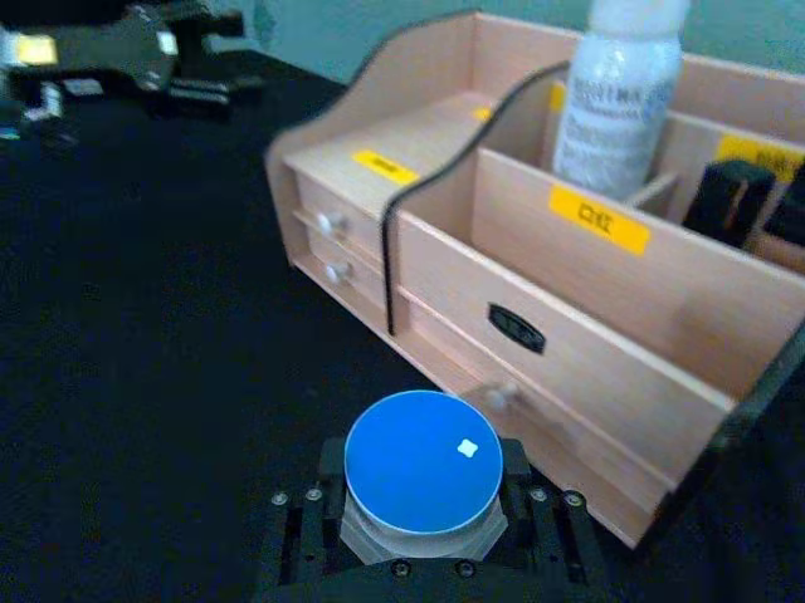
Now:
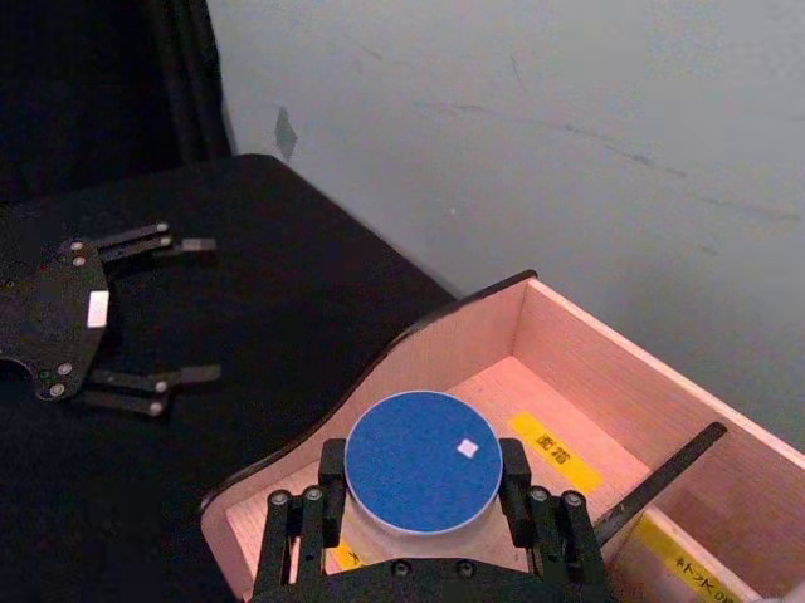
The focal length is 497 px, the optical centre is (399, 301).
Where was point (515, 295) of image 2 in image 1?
[467, 28]
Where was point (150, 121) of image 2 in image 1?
hidden
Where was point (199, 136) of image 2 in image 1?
hidden
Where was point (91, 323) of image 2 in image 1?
[166, 52]
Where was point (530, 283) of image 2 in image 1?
[476, 16]
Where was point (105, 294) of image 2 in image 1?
[171, 36]
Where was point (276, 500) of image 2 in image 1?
on the gripper
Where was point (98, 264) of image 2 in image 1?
[161, 21]
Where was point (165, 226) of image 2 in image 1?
[202, 3]
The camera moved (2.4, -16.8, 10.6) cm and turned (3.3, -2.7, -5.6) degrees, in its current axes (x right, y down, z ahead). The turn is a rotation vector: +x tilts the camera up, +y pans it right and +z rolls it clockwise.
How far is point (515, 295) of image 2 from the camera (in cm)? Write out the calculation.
Match in image 1: (467, 28)
Lens distortion: small
Without the rotation = (467, 28) rotated by (-3.3, 2.7, 5.6) degrees = (513, 71)
Parallax in y = 71 - 295 = -224 px
Pixels from centre = 71 - 301 = -230 px
Depth = (focal length · move down - pixels from centre · move ahead) / parallax = (497 · (-16.8) - (-230) · 10.6) / (-224) = (-8349.6 - (-2438)) / (-224) = -5911.6 / (-224) = 26.4 cm
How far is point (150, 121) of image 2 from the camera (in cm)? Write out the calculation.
Match in image 1: hidden, so can't triangulate
Estimated depth ≈ 76.9 cm
